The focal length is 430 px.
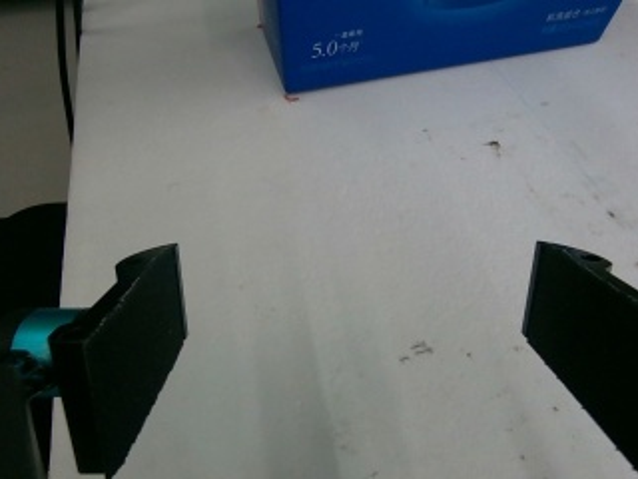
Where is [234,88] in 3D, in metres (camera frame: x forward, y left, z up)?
(0.301, 0.059, 0.105)

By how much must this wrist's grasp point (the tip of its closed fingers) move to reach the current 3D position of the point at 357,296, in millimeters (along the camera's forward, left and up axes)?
(100, -13, -19)

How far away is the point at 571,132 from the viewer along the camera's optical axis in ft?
0.910

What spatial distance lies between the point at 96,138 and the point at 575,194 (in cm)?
29.3

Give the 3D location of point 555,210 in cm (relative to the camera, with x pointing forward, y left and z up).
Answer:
(24.2, -13.1, 1.6)

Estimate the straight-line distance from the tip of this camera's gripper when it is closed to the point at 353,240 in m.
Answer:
0.119

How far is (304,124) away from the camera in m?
0.280

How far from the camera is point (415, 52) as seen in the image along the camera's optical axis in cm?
29.4

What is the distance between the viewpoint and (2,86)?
4.916 feet

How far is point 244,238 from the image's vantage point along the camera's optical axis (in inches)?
9.11

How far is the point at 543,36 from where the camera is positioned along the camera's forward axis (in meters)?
0.312

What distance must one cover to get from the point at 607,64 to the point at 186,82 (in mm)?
304

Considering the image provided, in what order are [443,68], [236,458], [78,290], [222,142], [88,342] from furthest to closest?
[443,68] → [222,142] → [78,290] → [236,458] → [88,342]

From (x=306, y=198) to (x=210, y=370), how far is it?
0.107 meters

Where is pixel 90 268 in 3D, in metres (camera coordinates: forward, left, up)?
(0.221, 0.119, -0.015)

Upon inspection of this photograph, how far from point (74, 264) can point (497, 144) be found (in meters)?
0.253

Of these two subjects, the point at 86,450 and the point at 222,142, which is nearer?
the point at 86,450

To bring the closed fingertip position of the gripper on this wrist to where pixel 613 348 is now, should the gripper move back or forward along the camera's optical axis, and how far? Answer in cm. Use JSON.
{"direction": "back", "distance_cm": 3.5}

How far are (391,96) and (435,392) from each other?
196 millimetres

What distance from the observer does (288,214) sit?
0.240m

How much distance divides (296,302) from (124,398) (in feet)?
0.459

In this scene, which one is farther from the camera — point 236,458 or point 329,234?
point 329,234

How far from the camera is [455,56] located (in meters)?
0.307

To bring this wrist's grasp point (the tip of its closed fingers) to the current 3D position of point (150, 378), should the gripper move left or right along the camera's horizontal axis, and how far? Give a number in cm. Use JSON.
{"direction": "left", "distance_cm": 3.8}

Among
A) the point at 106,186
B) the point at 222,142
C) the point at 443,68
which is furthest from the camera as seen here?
the point at 443,68

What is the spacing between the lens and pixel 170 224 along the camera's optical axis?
23.7 cm

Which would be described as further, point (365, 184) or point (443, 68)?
point (443, 68)
